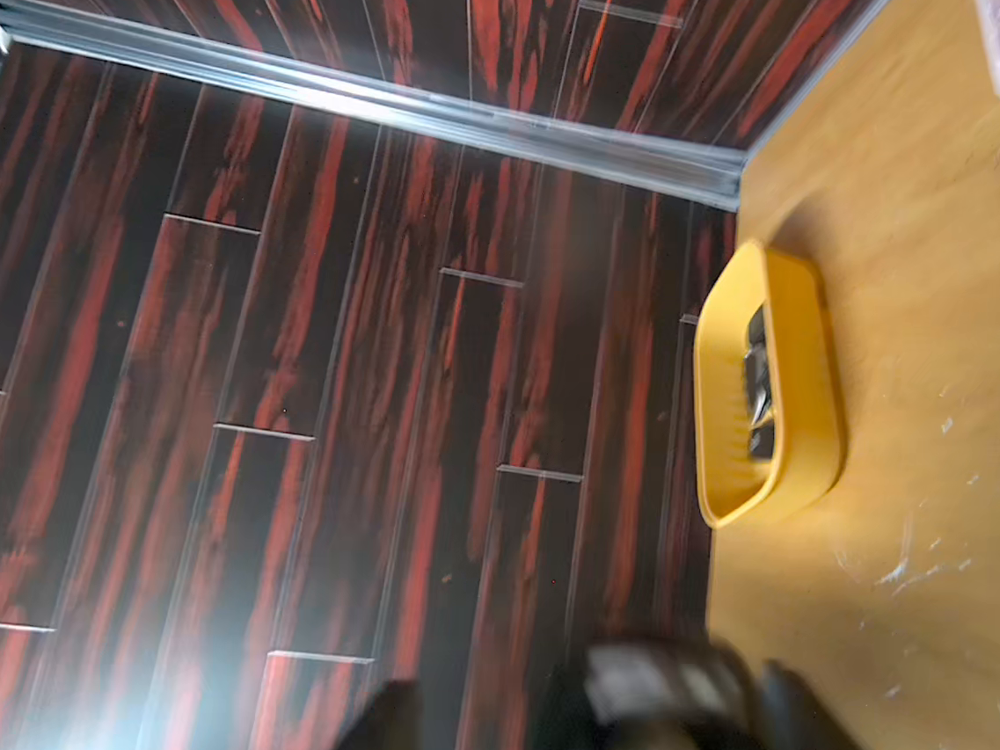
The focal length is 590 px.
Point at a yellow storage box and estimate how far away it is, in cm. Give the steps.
Position in the image: (796, 344)
Endpoints: (760, 245), (773, 517)
Span in the image = sqrt((773 - 760)^2 + (517 - 245)^2) = 272 px
True span: about 22.6 cm
Depth = focal length * true span / span in the image = 590 * 22.6 / 272 = 49.0 cm
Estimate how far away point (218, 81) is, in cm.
77.5
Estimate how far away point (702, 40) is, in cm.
63.9
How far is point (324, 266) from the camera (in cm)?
75.5
